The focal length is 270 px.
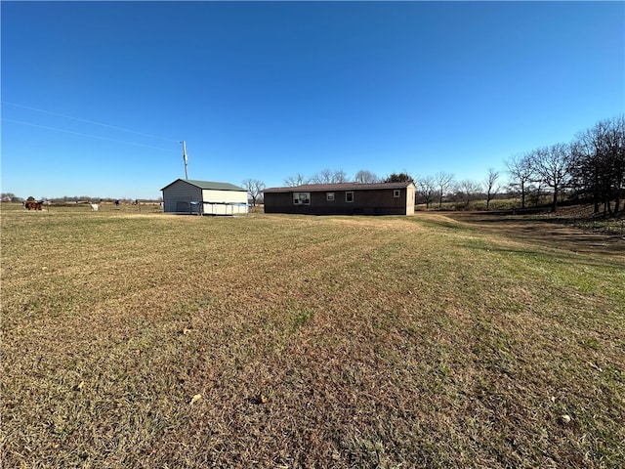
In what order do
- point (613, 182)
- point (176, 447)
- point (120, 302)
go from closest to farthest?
point (176, 447)
point (120, 302)
point (613, 182)

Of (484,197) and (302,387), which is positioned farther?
(484,197)

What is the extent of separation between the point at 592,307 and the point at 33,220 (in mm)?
19243

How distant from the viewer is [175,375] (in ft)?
8.59

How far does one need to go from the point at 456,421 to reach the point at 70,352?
3777 millimetres

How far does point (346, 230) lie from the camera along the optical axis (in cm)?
1384

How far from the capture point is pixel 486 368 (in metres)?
2.82

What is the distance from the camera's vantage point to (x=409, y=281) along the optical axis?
566 cm

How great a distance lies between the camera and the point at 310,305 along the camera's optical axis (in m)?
4.34

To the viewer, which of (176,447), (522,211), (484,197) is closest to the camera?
(176,447)

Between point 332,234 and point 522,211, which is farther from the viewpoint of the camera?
point 522,211

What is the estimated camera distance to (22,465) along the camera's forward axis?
1.71 metres

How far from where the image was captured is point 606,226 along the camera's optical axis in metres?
20.0

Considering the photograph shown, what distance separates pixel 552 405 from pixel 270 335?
110 inches

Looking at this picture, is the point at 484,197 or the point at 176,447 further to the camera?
the point at 484,197

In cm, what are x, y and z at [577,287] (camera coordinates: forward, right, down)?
(557, 541, 109)

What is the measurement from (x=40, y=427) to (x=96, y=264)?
15.7ft

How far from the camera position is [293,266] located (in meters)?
6.58

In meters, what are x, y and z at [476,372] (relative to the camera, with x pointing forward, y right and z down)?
(2.75, 1.65, 1.40)

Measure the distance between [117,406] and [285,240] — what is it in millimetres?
7872

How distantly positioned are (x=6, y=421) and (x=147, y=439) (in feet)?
3.61

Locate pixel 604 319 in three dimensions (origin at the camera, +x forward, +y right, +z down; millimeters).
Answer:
(4074, 4354, 1262)

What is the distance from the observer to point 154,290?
15.3ft
